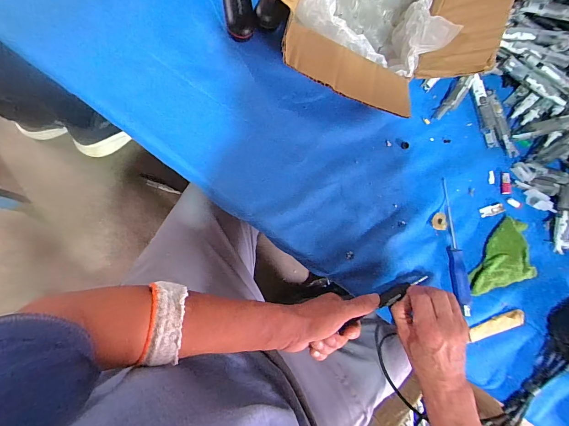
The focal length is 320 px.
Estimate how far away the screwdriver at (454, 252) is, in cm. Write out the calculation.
Edge pixels: (442, 180), (469, 317)
Physical size across the view ≈ 19.7 cm
Size in pixels = √((469 - 442)² + (317 - 180)²) = 140 px
Distance = focal length · physical size / size in pixels = 320 · 19.7 / 140 = 45.0 cm
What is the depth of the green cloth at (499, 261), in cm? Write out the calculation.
Edge pixels: (505, 215), (520, 282)
Physical size across the view ≈ 9.7 cm
Size in pixels = √((520 - 505)² + (282 - 215)²) = 69 px
Distance = focal length · physical size / size in pixels = 320 · 9.7 / 69 = 45.0 cm
